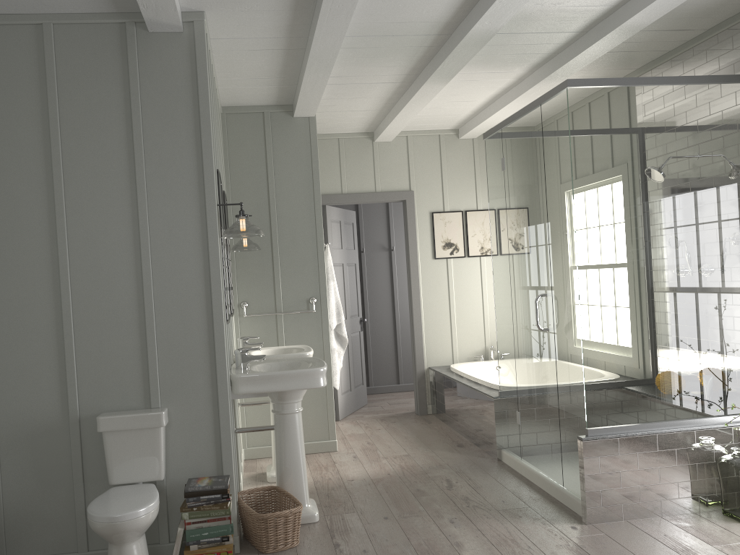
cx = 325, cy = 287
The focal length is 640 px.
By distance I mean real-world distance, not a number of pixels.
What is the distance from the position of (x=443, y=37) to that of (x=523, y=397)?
2.33 metres

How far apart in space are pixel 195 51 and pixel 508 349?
2772mm

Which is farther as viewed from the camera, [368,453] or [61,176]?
[368,453]

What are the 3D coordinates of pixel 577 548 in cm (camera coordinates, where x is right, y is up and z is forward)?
(122, -127, 310)

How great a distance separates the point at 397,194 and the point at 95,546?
4.16 metres

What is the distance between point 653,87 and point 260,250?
2.91 metres

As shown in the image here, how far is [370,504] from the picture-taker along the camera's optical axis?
3875mm

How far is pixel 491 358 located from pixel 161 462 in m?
3.97

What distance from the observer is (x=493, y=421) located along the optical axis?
462 centimetres

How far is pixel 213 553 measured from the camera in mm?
3089

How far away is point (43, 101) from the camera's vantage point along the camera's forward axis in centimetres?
318

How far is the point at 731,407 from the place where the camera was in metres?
3.51

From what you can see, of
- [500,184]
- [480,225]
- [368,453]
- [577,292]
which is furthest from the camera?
[480,225]

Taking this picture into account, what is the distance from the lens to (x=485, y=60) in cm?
428

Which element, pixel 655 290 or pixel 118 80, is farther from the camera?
pixel 655 290

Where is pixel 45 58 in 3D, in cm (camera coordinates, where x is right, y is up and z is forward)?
(-139, 113, 317)

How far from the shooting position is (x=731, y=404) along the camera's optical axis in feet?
11.5

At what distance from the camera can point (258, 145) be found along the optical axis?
5.05m

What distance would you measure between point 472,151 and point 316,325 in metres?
2.55

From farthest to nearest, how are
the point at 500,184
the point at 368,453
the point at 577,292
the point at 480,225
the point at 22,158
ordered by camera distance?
the point at 480,225 → the point at 368,453 → the point at 500,184 → the point at 577,292 → the point at 22,158

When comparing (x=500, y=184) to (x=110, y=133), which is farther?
(x=500, y=184)

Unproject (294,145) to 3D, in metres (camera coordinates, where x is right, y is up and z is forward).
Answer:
(-0.24, 1.13, 5.09)

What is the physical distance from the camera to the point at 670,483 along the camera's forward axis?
3.43 meters
